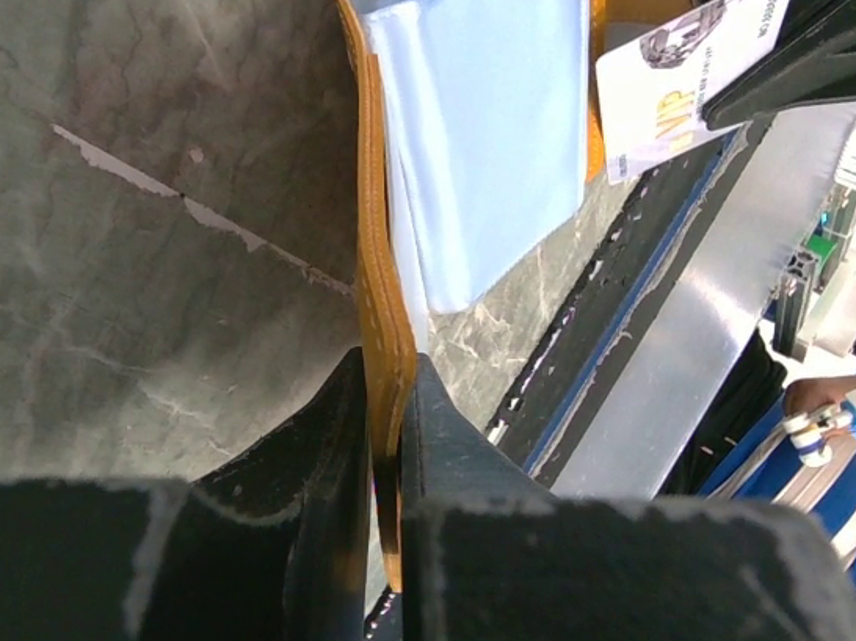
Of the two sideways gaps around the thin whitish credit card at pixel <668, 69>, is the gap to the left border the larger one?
yes
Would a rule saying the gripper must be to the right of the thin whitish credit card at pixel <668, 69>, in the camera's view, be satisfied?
no
